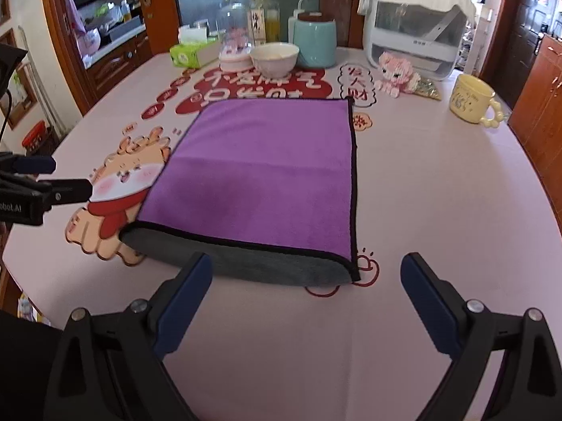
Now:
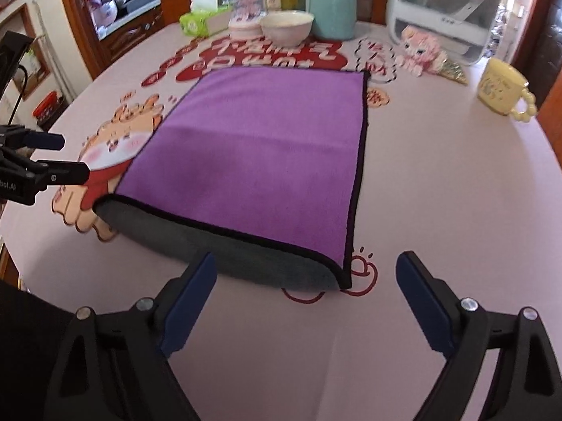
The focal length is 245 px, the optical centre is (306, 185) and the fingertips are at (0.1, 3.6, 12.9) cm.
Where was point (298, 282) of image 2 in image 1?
[318, 280]
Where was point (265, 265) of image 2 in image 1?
[289, 269]
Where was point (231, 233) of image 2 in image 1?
[255, 246]
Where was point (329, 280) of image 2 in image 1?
[343, 276]
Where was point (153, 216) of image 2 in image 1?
[180, 238]
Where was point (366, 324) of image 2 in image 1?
[376, 309]
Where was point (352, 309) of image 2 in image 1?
[364, 298]
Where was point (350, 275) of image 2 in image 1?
[357, 271]
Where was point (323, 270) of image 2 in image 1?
[338, 267]
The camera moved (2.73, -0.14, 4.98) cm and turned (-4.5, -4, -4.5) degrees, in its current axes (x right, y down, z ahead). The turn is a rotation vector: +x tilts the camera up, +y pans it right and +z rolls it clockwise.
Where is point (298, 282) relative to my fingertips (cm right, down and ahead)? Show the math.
In image 1: (318, 280)
Lens distortion: small
Corrected for the turn = (318, 280) rotated by (4.5, 4, 4.5) degrees = (328, 260)
Parallax in x = 328 − 298 = 30 px
Pixels from centre = 328 − 306 = 22 px
Depth = (focal length × move right − pixels from centre × move ahead) ÷ parallax = (245 × 2.73 − 22 × 4.98) ÷ 30 = (668.85 − 109.56) ÷ 30 = 559.29 ÷ 30 = 18.6 cm
Right of the camera ≈ -0.6 cm
Down from the camera ≈ 7.8 cm
Offset = (right, down, depth) − fingertips = (-0.6, 7.8, 18.6) − (0.1, 3.6, 12.9) = (-0.7, 4.2, 5.7) cm
Would closing now pinch that exact spot? no
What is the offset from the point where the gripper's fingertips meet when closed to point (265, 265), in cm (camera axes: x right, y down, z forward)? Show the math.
In image 1: (289, 269)
Lens distortion: small
Corrected for the turn = (289, 269) rotated by (4.5, 4, 4.5) degrees = (301, 247)
Parallax in x = 301 − 265 = 36 px
Pixels from centre = 301 − 306 = -5 px
Depth = (focal length × move right − pixels from centre × move ahead) ÷ parallax = (245 × 2.73 − (-5) × 4.98) ÷ 36 = (668.85 − (-24.9)) ÷ 36 = 693.75 ÷ 36 = 19.3 cm
Right of the camera ≈ -3.4 cm
Down from the camera ≈ 6.6 cm
Offset = (right, down, depth) − fingertips = (-3.4, 6.6, 19.3) − (0.1, 3.6, 12.9) = (-3.5, 3.0, 6.4) cm
Would closing now pinch that exact spot? no
